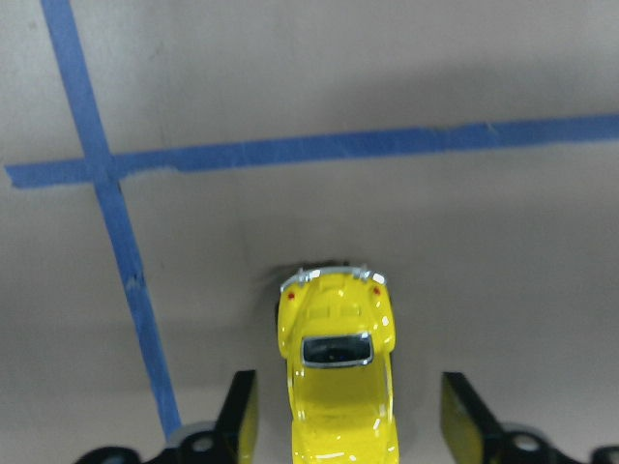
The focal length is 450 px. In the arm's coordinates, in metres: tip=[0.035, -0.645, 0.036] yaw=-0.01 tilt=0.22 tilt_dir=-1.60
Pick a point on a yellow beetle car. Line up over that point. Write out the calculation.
Yellow beetle car: pixel (336, 331)
Where the gripper would land: (346, 392)
Gap right in the image ≈ -0.003 m
Gap up in the image ≈ 0.022 m
Image right, in the arm's axes = (cos(yaw), sin(yaw)) = (cos(-0.01), sin(-0.01)) = (1.000, -0.010)
Image up, in the arm's axes = (-sin(yaw), cos(yaw)) = (0.010, 1.000)
Move = gap right × image right + gap up × image up = -0.003 × (1.000, -0.010) + 0.022 × (0.010, 1.000) = (-0.003, 0.022) m
Goal = tip + move = (0.035, -0.645) + (-0.003, 0.022) = (0.032, -0.623) m
Distance to move = √((-0.003)² + 0.022²) = 0.022 m
Lined up before the move (within 0.02 m)? 0.022 ≥ 0.02, so no
